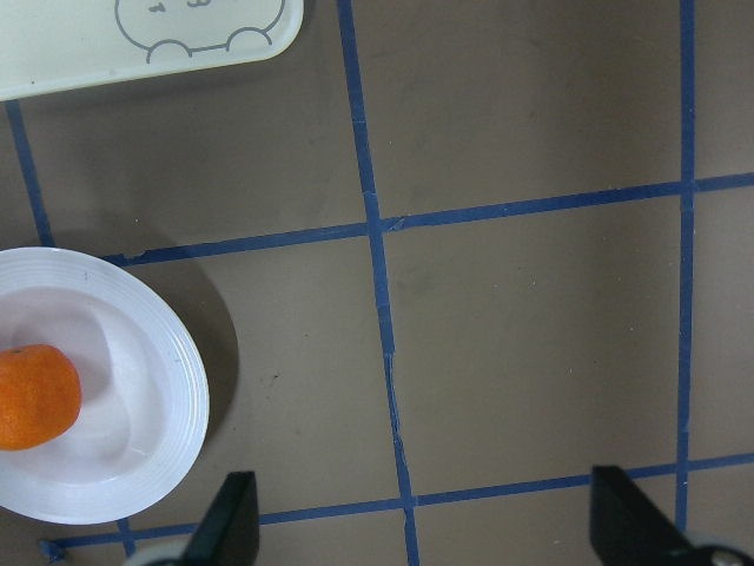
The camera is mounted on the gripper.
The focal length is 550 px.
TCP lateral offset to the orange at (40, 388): Left 9.7 in.
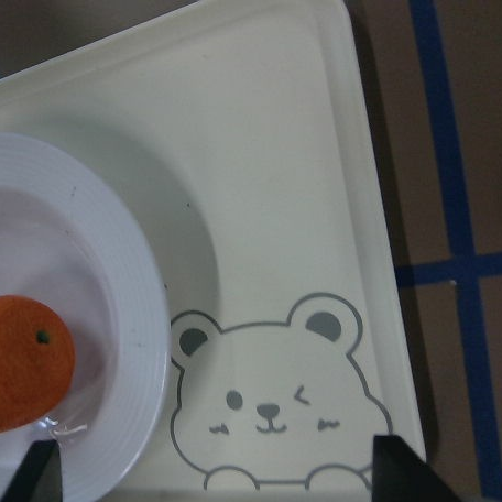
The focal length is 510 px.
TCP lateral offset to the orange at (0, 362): Left 3.9 in.
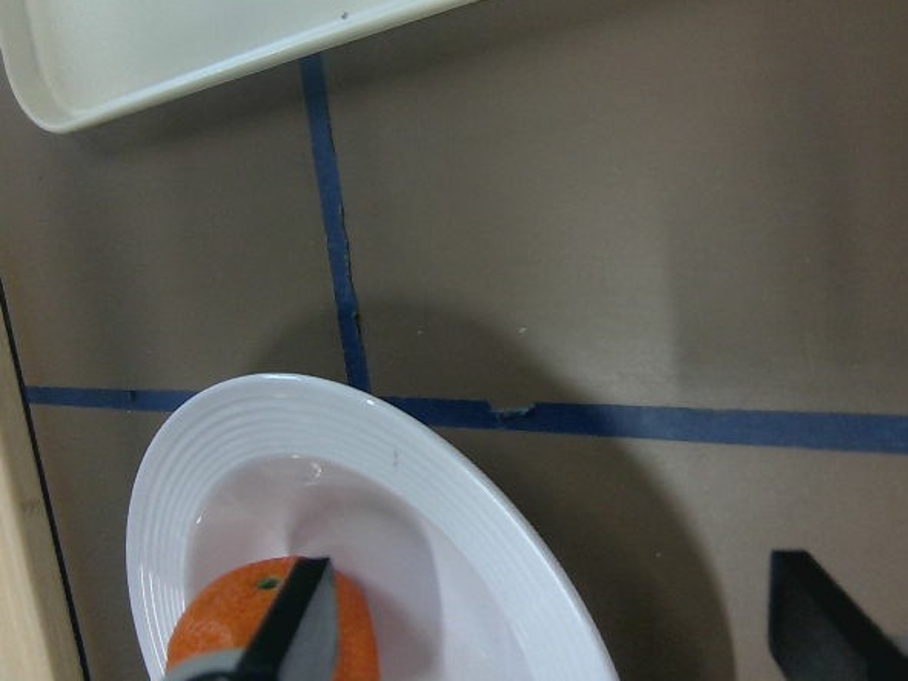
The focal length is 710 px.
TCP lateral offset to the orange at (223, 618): Left 3.9 in.
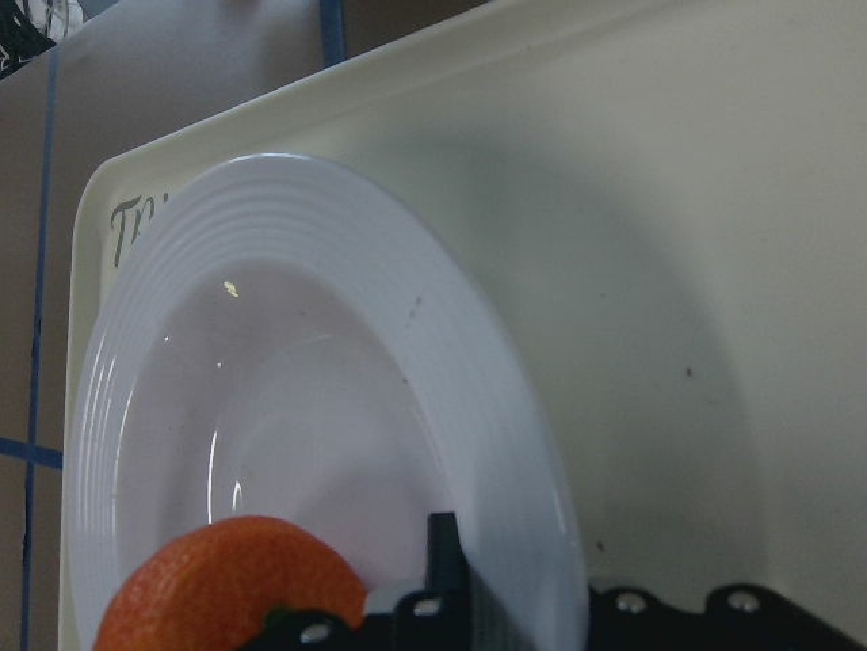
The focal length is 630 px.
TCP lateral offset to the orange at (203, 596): Left 2.6 in.
